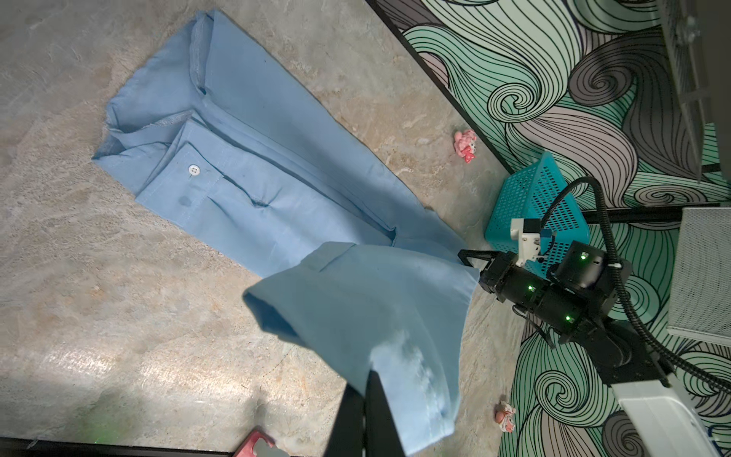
How far are the surface at [166, 164] and the surface at [583, 313] from each other in mm? Answer: 562
depth check: the surface at [651, 81] beyond the surface at [477, 360]? Answer: no
In three-dimensional space, how far apart are the surface at [657, 277] and the surface at [209, 111] in mm? Answer: 1038
